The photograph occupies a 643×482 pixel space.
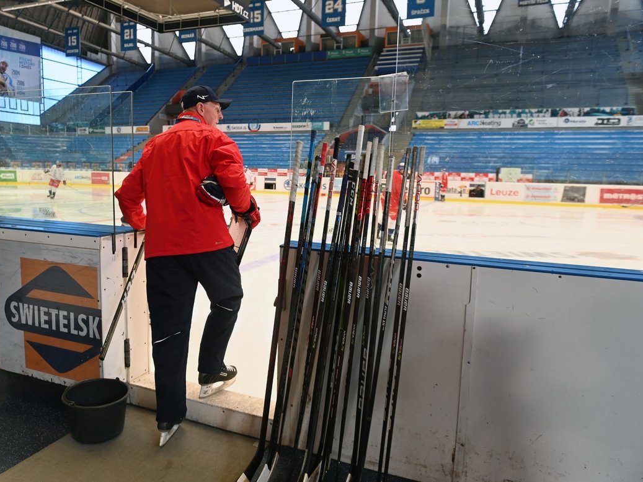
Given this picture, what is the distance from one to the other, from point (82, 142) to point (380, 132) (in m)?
1.38

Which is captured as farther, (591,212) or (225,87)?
(225,87)

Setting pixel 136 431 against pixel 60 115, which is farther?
pixel 60 115

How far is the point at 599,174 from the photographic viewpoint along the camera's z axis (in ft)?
5.07

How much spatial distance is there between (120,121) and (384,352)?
58.4 inches

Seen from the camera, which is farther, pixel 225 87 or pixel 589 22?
pixel 225 87

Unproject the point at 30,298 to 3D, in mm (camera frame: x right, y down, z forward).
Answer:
(-1326, 261, 2077)

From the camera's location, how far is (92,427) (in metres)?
1.62

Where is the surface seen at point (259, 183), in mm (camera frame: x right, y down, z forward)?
(-1644, -1537, 12114)

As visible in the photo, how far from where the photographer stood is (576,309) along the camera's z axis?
1.35 meters

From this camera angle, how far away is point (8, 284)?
7.03ft

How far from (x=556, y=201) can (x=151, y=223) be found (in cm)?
129

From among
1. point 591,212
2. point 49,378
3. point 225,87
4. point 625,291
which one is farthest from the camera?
point 225,87

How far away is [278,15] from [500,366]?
66.2 feet

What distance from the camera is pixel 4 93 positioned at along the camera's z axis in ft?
7.69

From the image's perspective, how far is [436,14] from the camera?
5.37 feet

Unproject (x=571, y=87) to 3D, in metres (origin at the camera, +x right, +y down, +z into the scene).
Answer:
(0.80, -0.50, 1.47)

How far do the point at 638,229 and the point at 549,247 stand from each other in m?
0.35

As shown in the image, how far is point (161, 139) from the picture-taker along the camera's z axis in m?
1.53

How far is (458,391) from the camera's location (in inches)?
58.6

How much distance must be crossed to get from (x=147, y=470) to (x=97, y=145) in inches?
54.1

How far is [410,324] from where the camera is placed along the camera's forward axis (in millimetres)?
1519

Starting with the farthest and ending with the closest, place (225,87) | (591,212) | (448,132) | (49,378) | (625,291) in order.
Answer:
(225,87) > (591,212) > (49,378) > (448,132) > (625,291)
